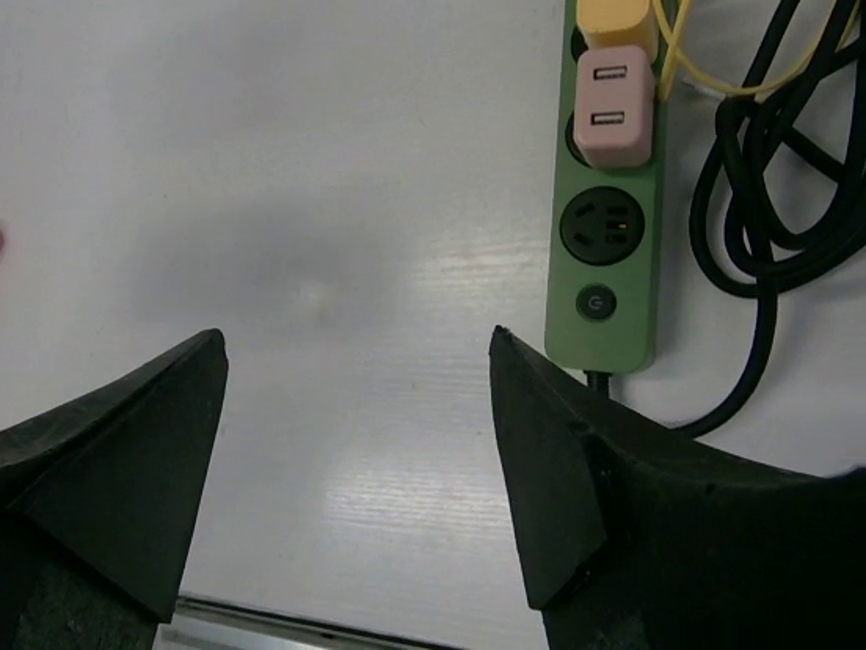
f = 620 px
[request] In the picture, is moving to the green power strip from the centre a move away from or towards the left edge?
[reply] away from
[request] Cutting the print down the middle and keeping only the right piece, would you still have most of the yellow plug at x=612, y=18?
[reply] yes
[request] If someone accidentally deleted half the image and the green power strip vanished, which half went, right or left?
[reply] right
